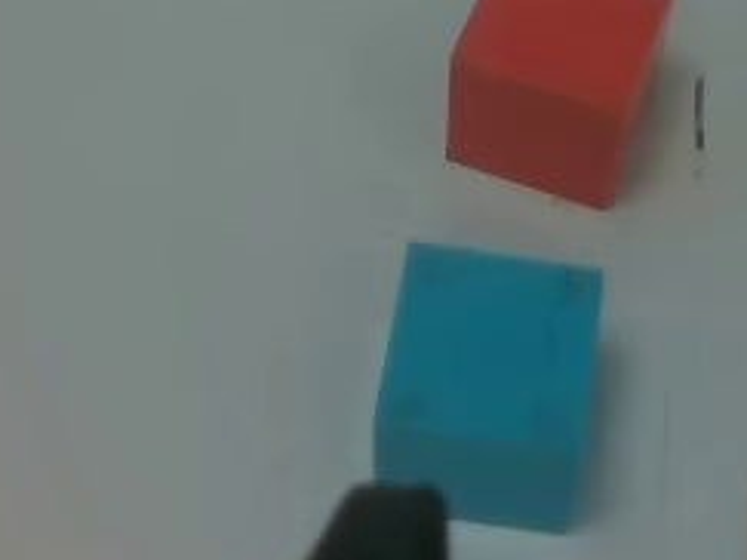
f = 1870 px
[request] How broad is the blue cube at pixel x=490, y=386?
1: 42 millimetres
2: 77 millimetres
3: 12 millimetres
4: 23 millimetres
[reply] 1
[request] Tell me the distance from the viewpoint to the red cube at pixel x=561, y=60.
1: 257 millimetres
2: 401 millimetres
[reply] 2
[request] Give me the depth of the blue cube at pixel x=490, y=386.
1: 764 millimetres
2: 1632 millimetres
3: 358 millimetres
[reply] 3
